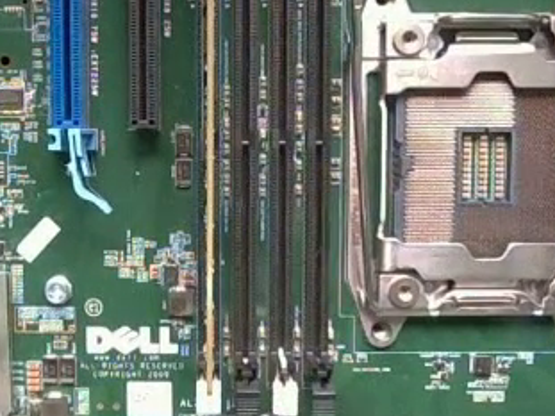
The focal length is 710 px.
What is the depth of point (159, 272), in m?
0.202
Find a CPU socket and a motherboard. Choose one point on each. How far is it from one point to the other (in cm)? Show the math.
CPU socket: pixel (482, 143), depth ≈ 19.6 cm
Motherboard: pixel (245, 111), depth ≈ 19.7 cm
Difference across the image ≈ 6.7 cm
Depth difference = 19.7 - 19.6 = 0.1 cm
Straight-line distance = √(difference across the image² + depth difference²) = √(6.7² + 0.1²) = 6.7 cm
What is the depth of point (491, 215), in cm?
19.7
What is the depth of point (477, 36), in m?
0.194
